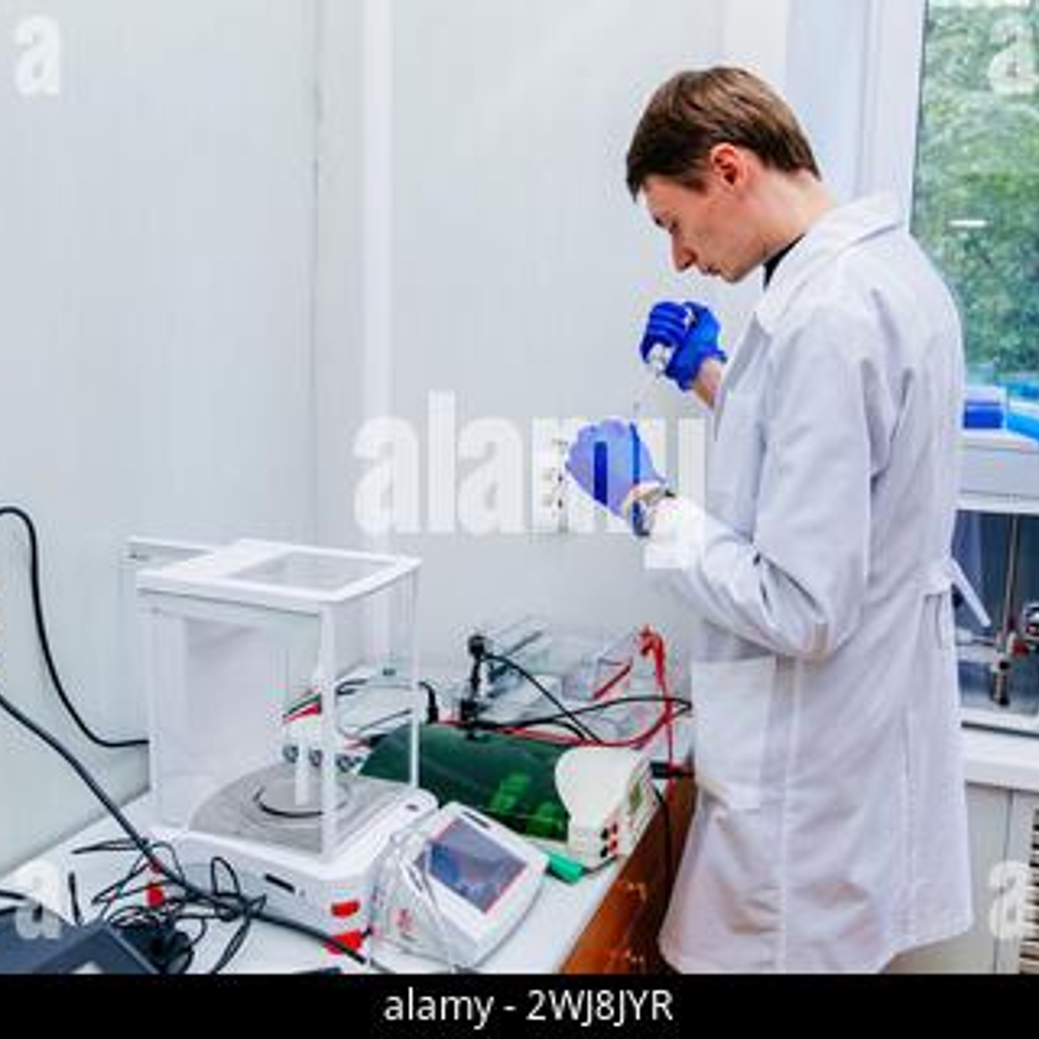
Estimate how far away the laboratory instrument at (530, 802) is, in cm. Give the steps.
Endpoints: (384, 735), (637, 843)
True size ≈ 33.1 cm
Size in the image = √((637 - 384)² + (843 - 735)²) = 275 px
Focal length ≈ 1140 px
Distance from the camera = focal length · true size / size in the image = 1140 · 33.1 / 275 = 137.2 cm
